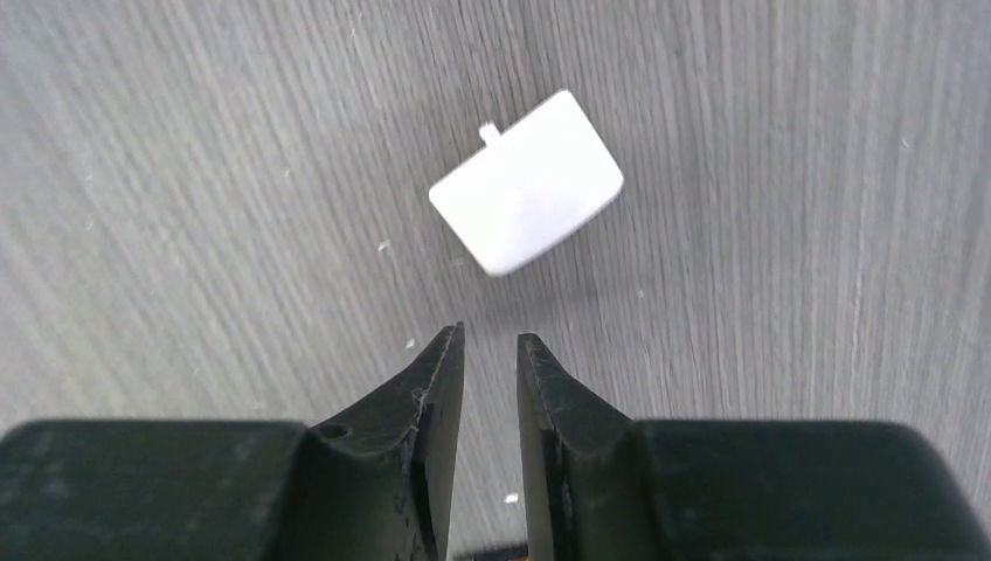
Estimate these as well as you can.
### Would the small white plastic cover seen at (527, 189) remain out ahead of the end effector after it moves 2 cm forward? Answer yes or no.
yes

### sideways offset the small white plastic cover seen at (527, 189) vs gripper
right 1.1 cm

